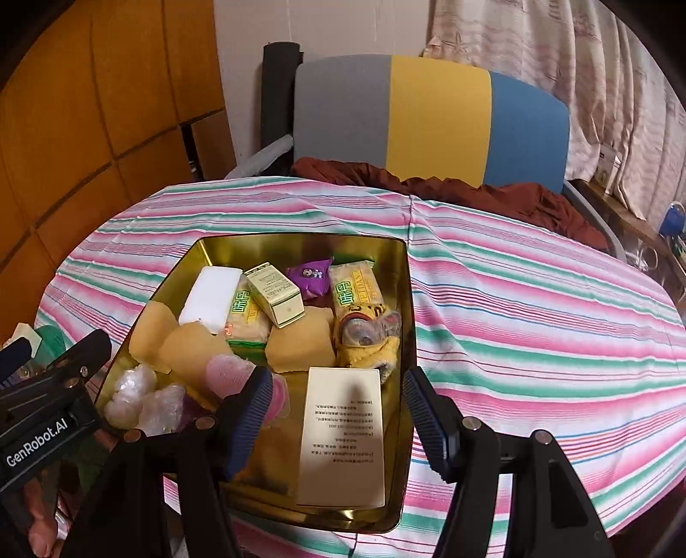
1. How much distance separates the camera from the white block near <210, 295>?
The white block near <210, 295> lies at roughly 276 mm from the camera.
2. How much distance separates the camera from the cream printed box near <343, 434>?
The cream printed box near <343, 434> lies at roughly 144 mm from the camera.
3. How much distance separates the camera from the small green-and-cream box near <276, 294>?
The small green-and-cream box near <276, 294> lies at roughly 222 mm from the camera.
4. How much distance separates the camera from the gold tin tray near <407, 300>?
The gold tin tray near <407, 300> lies at roughly 227 mm from the camera.
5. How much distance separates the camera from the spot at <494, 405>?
The spot at <494, 405> lies at roughly 195 mm from the camera.
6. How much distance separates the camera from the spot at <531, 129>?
The spot at <531, 129> lies at roughly 618 mm from the camera.
